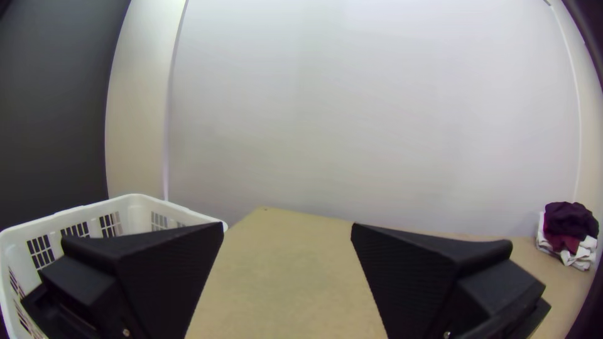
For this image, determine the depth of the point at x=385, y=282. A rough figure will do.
Close to 3 inches.
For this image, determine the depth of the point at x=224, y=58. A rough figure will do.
Close to 25 inches.
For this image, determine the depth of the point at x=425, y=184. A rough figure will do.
Close to 21 inches.
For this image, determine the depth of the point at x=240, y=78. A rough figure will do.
Close to 25 inches.
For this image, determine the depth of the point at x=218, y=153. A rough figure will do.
Close to 27 inches.
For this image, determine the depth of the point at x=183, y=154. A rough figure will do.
Close to 29 inches.
